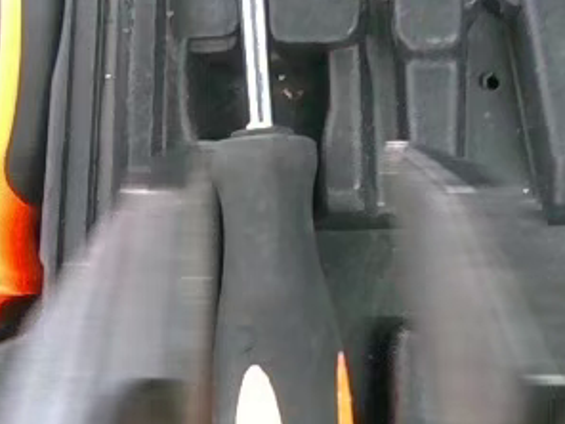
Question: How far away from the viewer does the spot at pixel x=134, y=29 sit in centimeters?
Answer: That's 13.9 cm.

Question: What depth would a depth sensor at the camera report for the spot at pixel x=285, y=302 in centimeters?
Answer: The camera is 12.0 cm from the spot at pixel x=285, y=302.

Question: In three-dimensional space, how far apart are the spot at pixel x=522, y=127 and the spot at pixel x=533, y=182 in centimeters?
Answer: About 1.0 cm.

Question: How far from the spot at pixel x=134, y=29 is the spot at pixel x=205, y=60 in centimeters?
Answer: Roughly 1.5 cm.

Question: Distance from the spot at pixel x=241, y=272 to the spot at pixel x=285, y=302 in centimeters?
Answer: Around 0.9 cm.

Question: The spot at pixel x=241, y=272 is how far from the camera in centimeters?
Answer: Looks like 12.2 cm.

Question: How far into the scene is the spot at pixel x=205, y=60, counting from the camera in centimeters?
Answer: It's 14.3 cm away.

